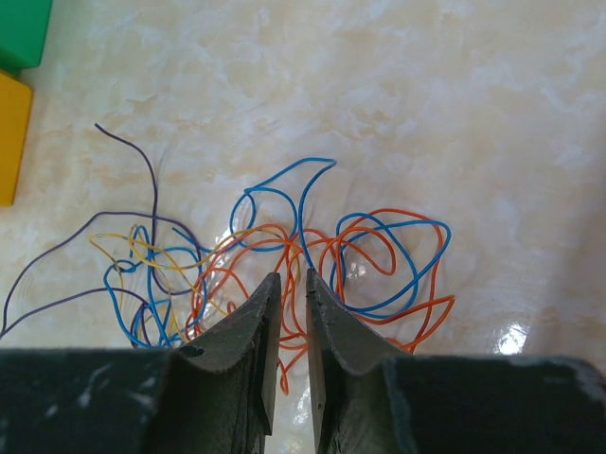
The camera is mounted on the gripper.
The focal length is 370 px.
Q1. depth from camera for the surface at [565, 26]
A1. around 20.0 centimeters

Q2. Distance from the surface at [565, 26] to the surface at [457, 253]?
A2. around 13.6 centimeters

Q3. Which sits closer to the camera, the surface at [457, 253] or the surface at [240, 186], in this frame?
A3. the surface at [457, 253]

